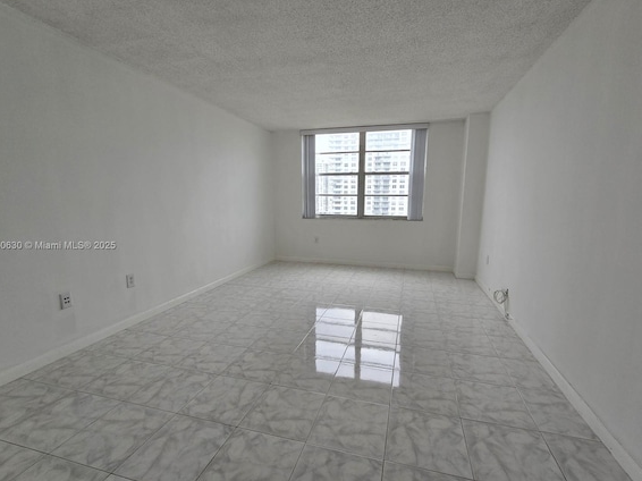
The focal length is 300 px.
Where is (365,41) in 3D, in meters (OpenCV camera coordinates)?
(0.32, -1.37, 2.12)

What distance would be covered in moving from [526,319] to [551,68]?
73.0 inches

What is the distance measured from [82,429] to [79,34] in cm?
243

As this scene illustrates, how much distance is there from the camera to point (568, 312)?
174 cm

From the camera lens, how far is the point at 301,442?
1403mm

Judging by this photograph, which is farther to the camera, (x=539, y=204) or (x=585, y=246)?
(x=539, y=204)

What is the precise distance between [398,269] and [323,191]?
1.81m

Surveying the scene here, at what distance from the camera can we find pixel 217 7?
5.86ft

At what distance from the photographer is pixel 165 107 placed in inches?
119

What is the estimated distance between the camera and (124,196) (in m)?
2.64

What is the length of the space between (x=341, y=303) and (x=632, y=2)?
2870mm

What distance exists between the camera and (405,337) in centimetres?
246

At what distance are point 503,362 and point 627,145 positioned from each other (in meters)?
1.49

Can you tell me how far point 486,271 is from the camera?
12.0ft

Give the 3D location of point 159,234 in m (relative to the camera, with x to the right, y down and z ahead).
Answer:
(-1.56, -0.06, 3.02)

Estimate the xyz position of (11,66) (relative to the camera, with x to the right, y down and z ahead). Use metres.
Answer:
(-1.81, -1.02, 1.89)

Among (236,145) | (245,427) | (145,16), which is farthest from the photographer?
(236,145)

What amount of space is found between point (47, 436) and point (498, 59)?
3.67 metres

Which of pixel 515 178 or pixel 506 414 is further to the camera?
pixel 515 178

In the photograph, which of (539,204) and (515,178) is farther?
(515,178)

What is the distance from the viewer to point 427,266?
477 cm

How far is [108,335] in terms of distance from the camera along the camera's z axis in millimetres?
2516

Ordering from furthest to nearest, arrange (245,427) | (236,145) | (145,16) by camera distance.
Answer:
1. (236,145)
2. (145,16)
3. (245,427)
